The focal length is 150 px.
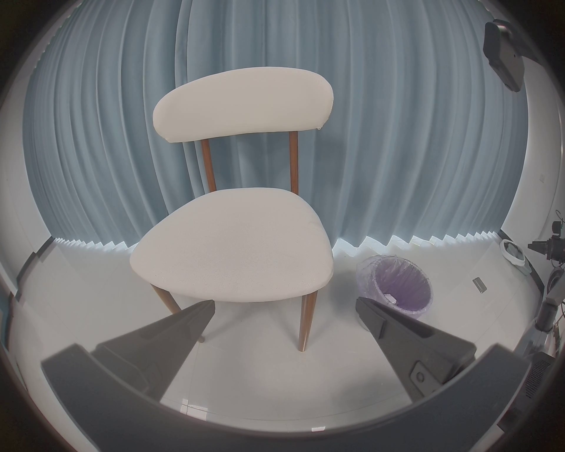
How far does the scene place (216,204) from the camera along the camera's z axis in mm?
393

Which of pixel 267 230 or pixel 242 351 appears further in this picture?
pixel 242 351

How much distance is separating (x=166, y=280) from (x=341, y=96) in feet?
2.34

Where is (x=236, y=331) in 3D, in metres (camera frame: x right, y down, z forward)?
(-0.178, 0.404, 0.499)

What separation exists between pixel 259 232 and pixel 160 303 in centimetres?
69.4

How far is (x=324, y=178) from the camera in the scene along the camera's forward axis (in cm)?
65.0

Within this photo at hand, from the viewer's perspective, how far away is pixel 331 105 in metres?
0.29

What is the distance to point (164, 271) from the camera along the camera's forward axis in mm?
207

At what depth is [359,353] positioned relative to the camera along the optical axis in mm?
413

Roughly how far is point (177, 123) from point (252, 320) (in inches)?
28.02

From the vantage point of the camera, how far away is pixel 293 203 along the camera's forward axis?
1.250 ft

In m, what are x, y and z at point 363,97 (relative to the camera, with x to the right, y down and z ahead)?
(0.332, -0.530, 0.456)

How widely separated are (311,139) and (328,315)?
0.73m

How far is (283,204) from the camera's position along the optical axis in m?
0.38

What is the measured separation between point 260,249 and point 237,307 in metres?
0.48

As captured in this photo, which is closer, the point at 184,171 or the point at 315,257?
the point at 315,257

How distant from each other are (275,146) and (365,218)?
1.809 ft

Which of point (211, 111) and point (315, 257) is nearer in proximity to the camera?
point (315, 257)

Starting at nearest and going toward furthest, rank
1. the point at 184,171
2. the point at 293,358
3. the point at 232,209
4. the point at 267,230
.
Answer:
the point at 267,230 → the point at 232,209 → the point at 293,358 → the point at 184,171

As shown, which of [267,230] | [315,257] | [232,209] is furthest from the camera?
[232,209]

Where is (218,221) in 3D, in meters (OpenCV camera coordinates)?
(-0.141, -0.011, 0.321)

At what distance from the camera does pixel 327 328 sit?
1.674 ft

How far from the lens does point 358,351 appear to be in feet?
1.38
